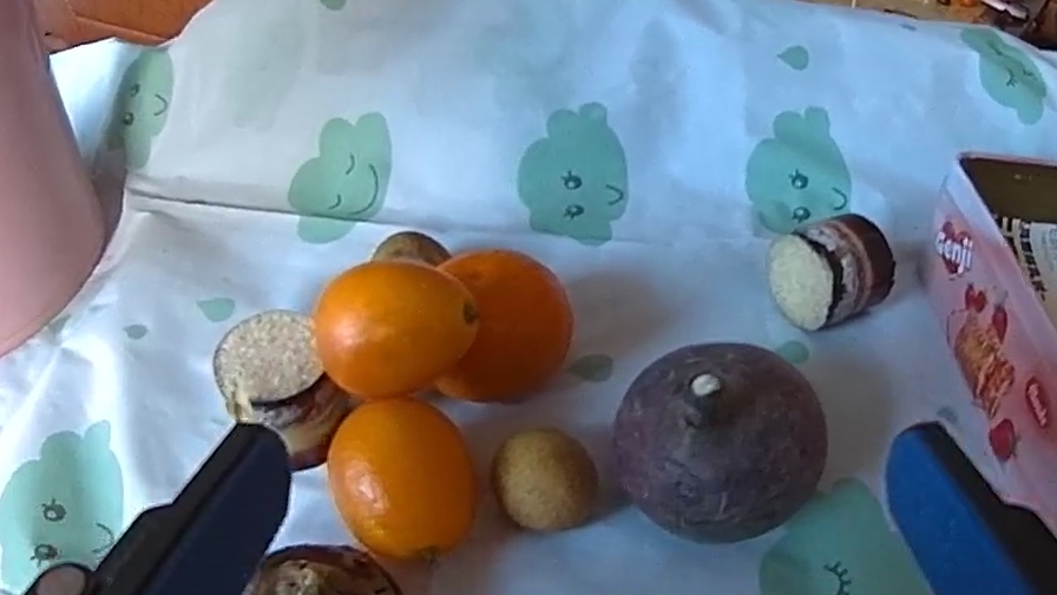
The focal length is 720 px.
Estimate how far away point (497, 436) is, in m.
0.190
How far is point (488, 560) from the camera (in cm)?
15.9
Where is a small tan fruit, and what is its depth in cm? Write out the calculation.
Pixel: (545, 481)
Edges: (496, 492), (595, 467)
Apparent size = √((595 − 496)² + (492 − 467)²) = 102 px
True size ≈ 2.4 cm
Depth = focal length × true size / apparent size = 720 × 2.4 / 102 = 16.9 cm
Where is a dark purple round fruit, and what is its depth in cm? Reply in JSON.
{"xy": [722, 442], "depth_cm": 14.4}
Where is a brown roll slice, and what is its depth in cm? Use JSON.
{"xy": [832, 274], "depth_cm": 21.0}
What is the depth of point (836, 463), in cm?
18.2
